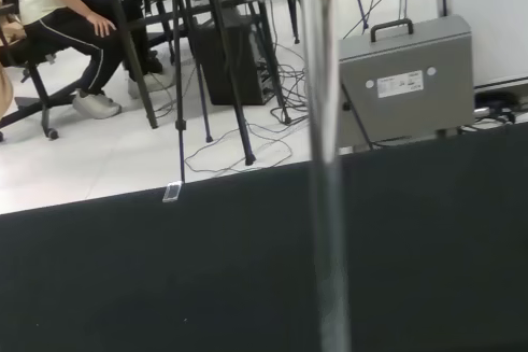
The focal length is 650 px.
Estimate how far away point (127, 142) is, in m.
3.06
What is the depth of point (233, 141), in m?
2.78
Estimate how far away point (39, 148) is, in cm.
328.9
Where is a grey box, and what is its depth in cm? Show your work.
Position in the image: (409, 82)
Edges: (349, 92), (471, 68)
Size in pixels = √((471 − 349)² + (92 − 68)²) = 124 px
True size ≈ 38.9 cm
Depth = focal length × true size ÷ size in pixels = 650 × 38.9 ÷ 124 = 203.9 cm
